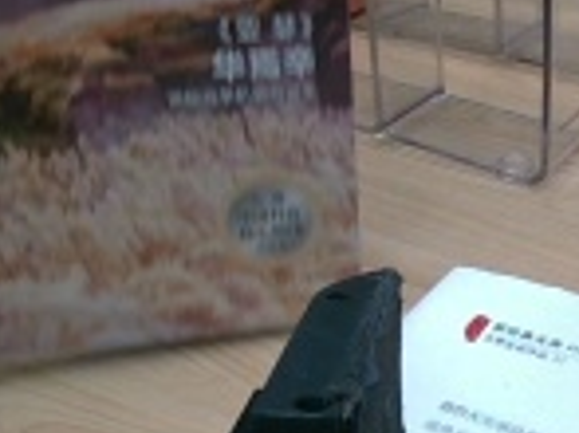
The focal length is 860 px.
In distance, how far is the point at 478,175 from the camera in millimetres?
344

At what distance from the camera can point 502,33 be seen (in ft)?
1.413

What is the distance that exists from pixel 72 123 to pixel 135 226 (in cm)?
3.2

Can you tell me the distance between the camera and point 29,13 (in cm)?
23.3

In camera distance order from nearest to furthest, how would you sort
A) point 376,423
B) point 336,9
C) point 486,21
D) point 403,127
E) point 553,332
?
point 376,423
point 553,332
point 336,9
point 403,127
point 486,21

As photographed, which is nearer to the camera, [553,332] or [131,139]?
[553,332]

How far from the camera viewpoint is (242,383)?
0.853ft

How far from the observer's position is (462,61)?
43.9 centimetres

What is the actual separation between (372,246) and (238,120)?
0.087m

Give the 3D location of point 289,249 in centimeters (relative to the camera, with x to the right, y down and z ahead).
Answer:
(0.1, 1.0, 26.2)

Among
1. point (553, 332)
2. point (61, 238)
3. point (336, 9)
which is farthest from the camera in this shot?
point (61, 238)

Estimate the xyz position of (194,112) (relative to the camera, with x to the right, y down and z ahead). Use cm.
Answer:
(-2.3, -2.7, 24.4)

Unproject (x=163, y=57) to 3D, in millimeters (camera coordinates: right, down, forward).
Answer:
(-30, -40, 238)

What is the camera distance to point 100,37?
0.235 m

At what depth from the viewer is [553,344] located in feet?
0.632

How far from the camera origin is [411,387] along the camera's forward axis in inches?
7.49

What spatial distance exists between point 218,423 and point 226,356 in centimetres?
3.0

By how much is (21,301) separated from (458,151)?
0.179m

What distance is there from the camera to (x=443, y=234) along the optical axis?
1.020 feet

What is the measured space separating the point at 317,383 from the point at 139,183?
0.585ft

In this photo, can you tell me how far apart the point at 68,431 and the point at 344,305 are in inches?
7.01

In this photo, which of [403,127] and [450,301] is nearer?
[450,301]

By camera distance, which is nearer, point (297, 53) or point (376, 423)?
point (376, 423)
